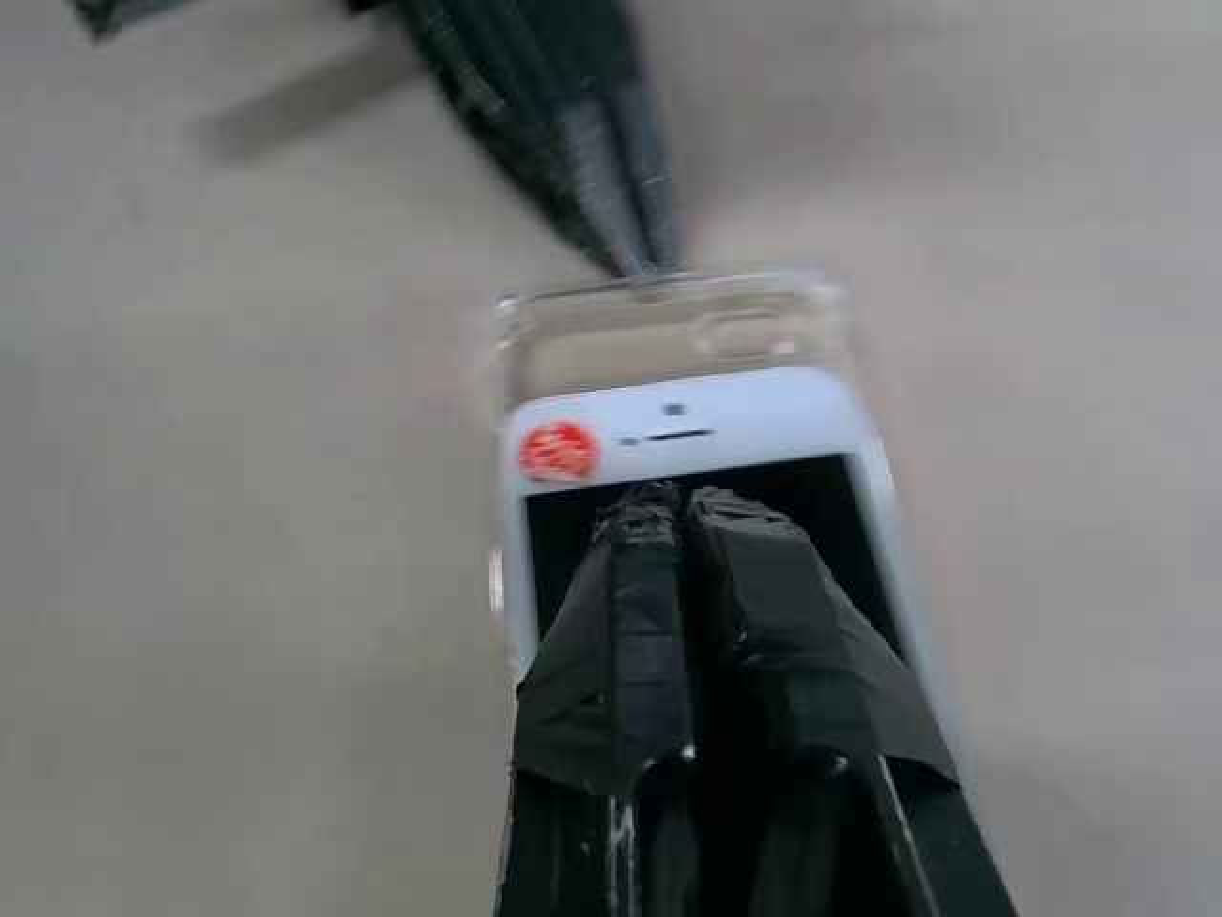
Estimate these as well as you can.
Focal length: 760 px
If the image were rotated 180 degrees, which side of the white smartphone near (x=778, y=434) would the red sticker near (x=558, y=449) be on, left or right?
right

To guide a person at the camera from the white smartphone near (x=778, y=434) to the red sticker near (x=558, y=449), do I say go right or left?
left

